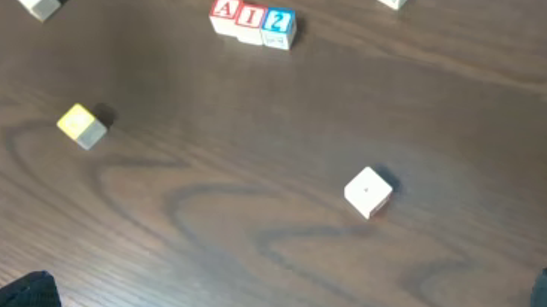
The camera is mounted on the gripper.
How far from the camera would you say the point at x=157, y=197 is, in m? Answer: 0.483 m
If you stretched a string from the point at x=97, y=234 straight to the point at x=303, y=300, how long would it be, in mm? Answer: 209 mm
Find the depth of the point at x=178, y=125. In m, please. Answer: 0.509 m
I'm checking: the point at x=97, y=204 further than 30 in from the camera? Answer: no
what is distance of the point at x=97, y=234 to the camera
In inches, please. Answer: 18.8 in
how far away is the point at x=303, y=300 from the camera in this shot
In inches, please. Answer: 16.8 in
